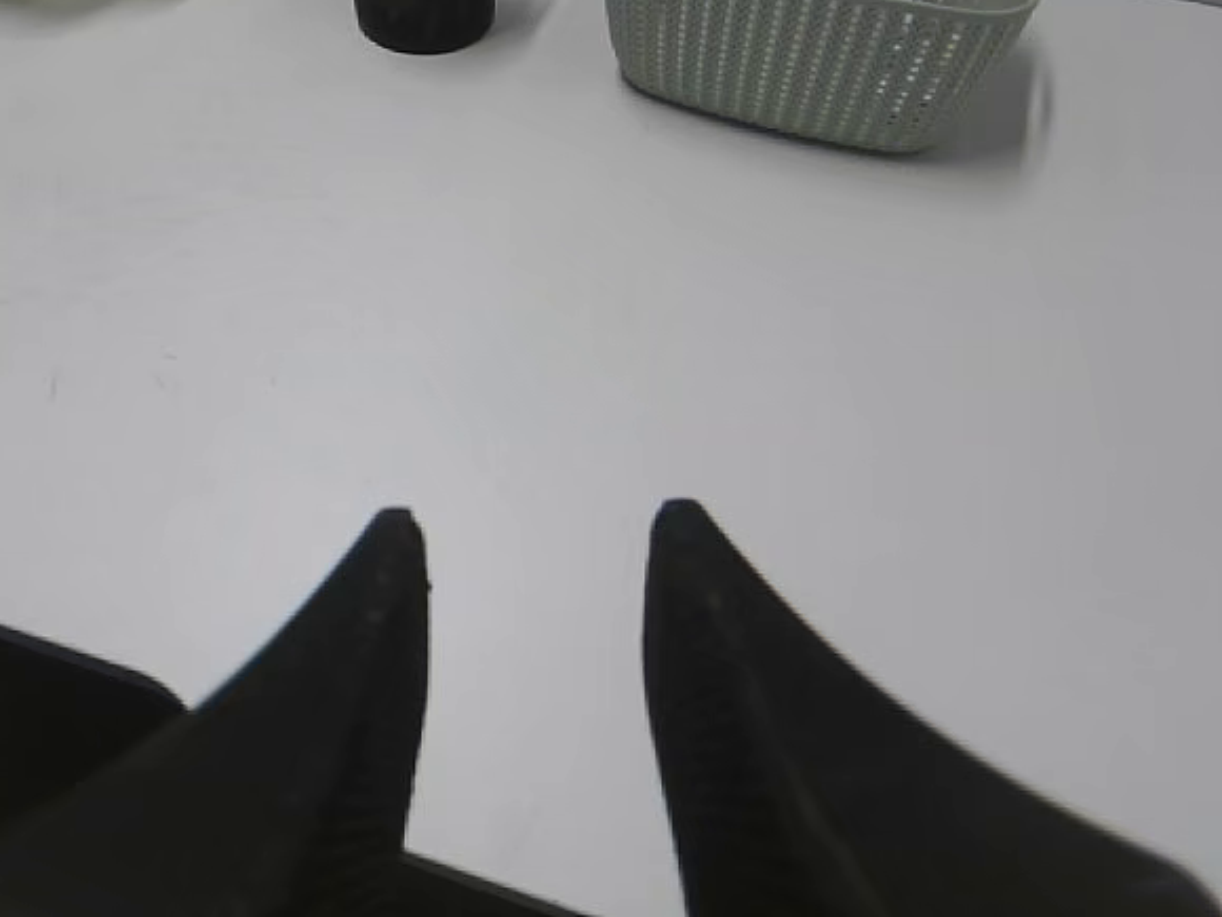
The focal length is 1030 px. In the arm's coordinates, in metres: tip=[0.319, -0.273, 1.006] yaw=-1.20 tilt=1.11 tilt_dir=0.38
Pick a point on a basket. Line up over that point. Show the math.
Basket: at (833, 11)
Going straight down, the gripper lands: below the image
Gap right in the image: about 0.129 m
Gap up in the image: about 0.340 m
Image right, in the arm's axes = (cos(yaw), sin(yaw)) = (cos(-1.20), sin(-1.20)) = (0.362, -0.932)
Image up, in the arm's axes = (-sin(yaw), cos(yaw)) = (0.932, 0.362)
Move = gap right * image right + gap up * image up = 0.129 * (0.362, -0.932) + 0.340 * (0.932, 0.362) = (0.364, 0.003) m
New position = tip + move = (0.319, -0.273) + (0.364, 0.003) = (0.683, -0.270) m
Length of the move = sqrt(0.364^2 + 0.003^2) = 0.364 m
Lined up before moving (within 0.02 m)? 0.364 >= 0.02, so no
